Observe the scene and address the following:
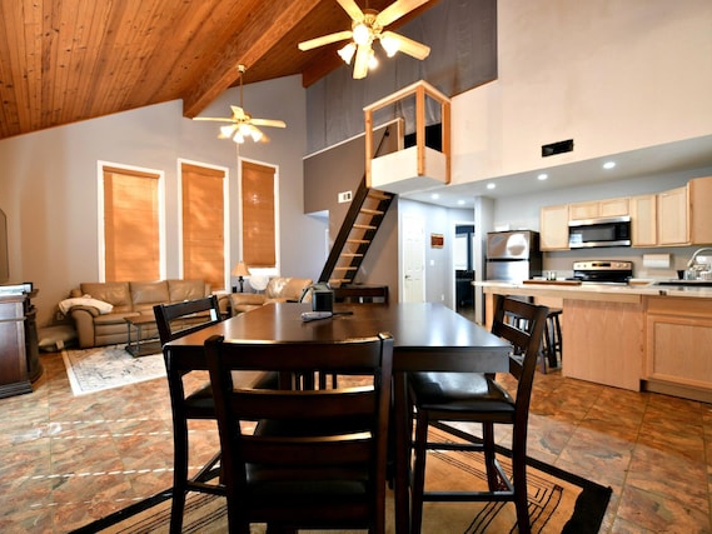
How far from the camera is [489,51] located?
15.8 feet

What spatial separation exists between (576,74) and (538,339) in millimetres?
3964

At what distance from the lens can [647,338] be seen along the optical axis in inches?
113

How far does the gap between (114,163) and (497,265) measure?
6.38m

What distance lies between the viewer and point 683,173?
437cm

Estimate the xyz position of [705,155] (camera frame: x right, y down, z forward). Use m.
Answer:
(3.69, -1.18, 3.74)

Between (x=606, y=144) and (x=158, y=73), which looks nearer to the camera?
(x=606, y=144)

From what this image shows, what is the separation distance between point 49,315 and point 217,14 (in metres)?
4.71

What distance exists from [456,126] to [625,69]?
194 cm

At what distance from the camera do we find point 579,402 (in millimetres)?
2733

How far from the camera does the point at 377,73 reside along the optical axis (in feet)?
21.4

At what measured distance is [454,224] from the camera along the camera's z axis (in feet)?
24.9

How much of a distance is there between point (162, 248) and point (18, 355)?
3.35 meters

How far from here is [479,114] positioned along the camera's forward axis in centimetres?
474

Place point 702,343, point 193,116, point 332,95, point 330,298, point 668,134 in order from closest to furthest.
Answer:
point 330,298, point 702,343, point 668,134, point 193,116, point 332,95

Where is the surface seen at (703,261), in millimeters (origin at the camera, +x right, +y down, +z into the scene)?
(3985, -56, 4046)

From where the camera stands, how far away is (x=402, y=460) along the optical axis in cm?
120

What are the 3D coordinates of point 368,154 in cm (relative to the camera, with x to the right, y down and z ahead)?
(19, -173, 537)

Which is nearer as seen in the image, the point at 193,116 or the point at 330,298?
the point at 330,298

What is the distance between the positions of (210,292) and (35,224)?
103 inches

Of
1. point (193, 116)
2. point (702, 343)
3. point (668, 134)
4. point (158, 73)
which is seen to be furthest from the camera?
point (193, 116)

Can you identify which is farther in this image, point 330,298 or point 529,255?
point 529,255

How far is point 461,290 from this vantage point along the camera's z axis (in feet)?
28.0
